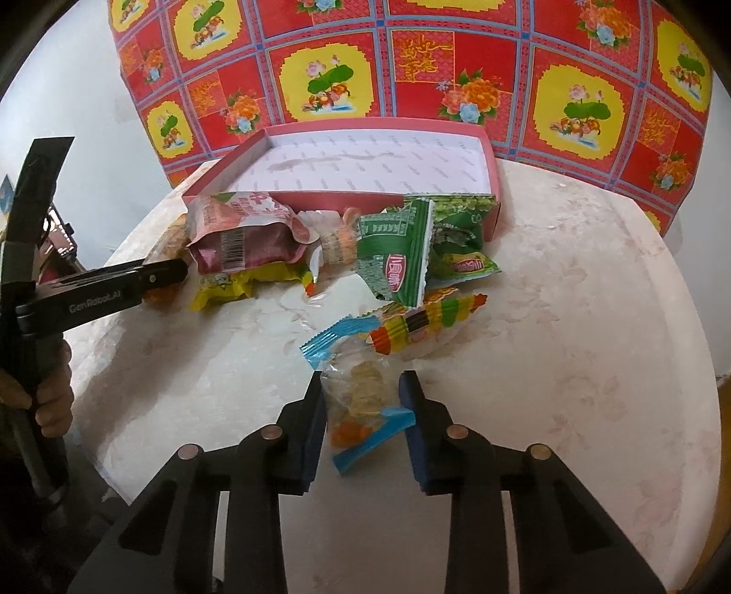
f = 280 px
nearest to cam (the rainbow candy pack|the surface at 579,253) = rainbow candy pack
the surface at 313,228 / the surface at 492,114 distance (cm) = 24.5
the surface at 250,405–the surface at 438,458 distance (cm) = 10.1
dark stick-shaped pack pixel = dark stick-shaped pack not found
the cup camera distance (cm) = not in frame
